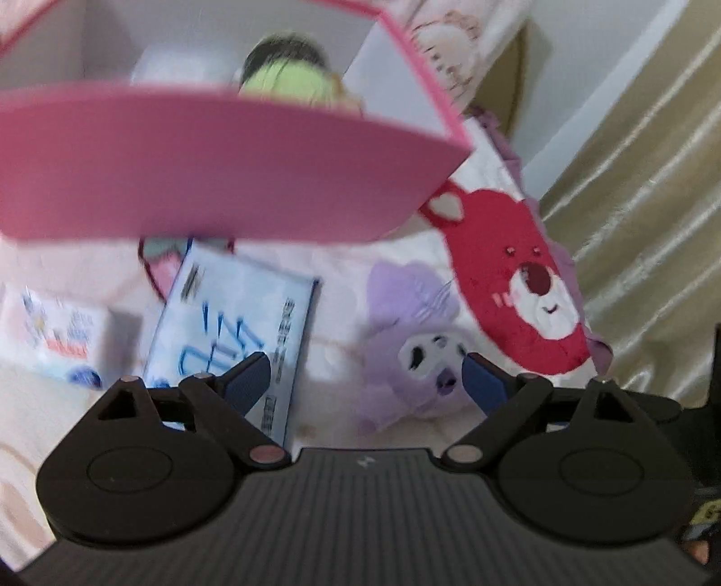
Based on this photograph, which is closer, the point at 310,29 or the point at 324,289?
the point at 324,289

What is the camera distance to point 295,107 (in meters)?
0.119

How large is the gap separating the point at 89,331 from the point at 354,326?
15.2 centimetres

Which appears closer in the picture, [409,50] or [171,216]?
[171,216]

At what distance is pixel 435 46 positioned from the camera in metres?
0.292

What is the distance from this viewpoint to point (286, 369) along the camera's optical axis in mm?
164

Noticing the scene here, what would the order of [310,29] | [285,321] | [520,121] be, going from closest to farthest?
[285,321] < [310,29] < [520,121]

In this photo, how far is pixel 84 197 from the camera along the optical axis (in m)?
0.121

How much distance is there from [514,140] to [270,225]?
0.773m

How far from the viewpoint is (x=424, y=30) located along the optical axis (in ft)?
0.915

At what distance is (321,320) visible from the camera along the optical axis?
0.199 metres

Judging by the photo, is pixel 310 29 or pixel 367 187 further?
pixel 310 29

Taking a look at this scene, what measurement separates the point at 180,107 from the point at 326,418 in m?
0.163

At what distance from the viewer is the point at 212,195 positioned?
15.5 cm

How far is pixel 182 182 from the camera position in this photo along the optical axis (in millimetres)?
139

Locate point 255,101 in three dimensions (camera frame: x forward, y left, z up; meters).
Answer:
(0.111, 0.041, 0.068)

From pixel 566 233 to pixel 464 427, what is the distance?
0.551 metres

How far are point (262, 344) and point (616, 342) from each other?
25.79 inches

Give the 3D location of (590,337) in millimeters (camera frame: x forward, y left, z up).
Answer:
(303, -245, -63)

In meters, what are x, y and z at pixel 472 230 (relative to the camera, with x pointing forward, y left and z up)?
(0.295, -0.099, 0.046)

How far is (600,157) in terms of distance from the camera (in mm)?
485

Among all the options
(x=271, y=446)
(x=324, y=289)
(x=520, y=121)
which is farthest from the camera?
(x=520, y=121)

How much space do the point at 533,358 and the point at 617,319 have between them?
436mm
